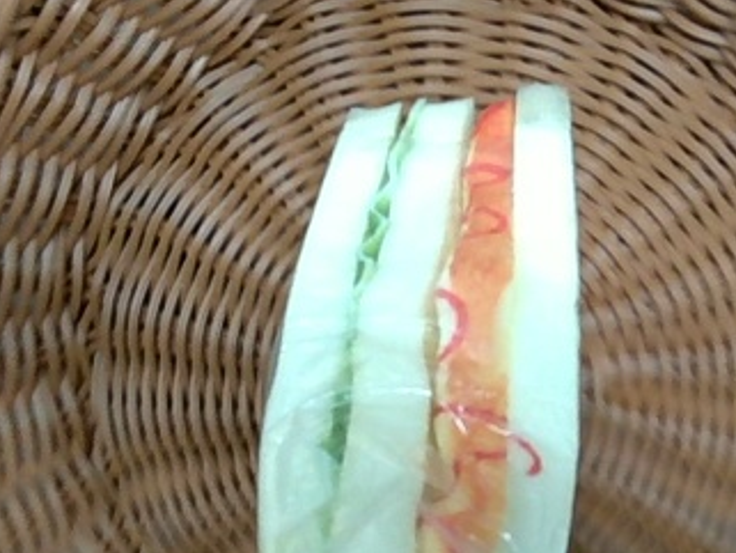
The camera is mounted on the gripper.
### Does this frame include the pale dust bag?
Nope.

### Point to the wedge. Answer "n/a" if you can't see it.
(427, 503)

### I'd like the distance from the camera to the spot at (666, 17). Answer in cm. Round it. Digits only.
23

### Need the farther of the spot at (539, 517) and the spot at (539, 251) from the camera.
spot at (539, 251)

